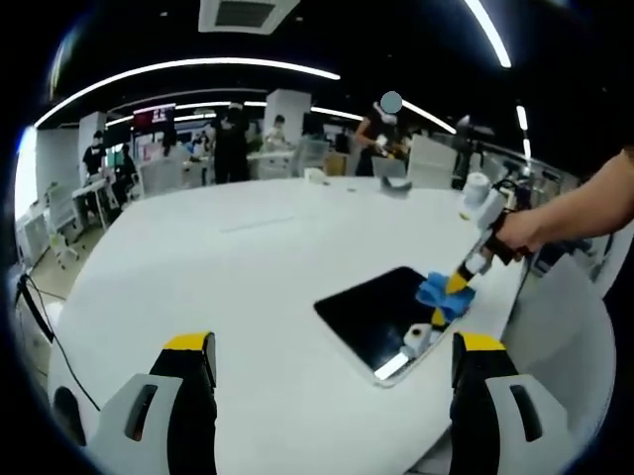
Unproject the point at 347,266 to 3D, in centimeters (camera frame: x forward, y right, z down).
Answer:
(40.8, 3.9, 5.0)

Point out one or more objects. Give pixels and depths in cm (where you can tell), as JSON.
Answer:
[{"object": "blue cleaning cloth", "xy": [436, 292], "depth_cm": 31.4}, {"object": "cable", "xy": [64, 355]}, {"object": "dark rectangular mirror", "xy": [381, 317]}, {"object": "white table", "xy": [228, 288], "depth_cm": 31.3}]

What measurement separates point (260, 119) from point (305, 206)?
195.51 inches

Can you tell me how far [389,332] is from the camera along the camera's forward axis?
25.7cm

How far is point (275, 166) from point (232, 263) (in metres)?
2.691

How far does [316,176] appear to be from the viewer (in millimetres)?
1108

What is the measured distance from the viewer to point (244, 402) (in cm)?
15.5

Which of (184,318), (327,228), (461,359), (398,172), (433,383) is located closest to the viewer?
(461,359)

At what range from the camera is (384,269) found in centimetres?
40.8

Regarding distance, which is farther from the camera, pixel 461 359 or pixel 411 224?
pixel 411 224

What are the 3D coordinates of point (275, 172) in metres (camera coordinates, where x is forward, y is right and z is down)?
(2.806, -0.726, -0.965)

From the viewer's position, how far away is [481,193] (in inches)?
9.47

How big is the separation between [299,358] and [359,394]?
3.18 inches

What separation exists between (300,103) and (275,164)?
3041 millimetres

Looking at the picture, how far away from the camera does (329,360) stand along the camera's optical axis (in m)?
0.219

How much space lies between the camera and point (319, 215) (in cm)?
65.5

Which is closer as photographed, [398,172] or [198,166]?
[398,172]

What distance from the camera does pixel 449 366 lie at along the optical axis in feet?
0.666
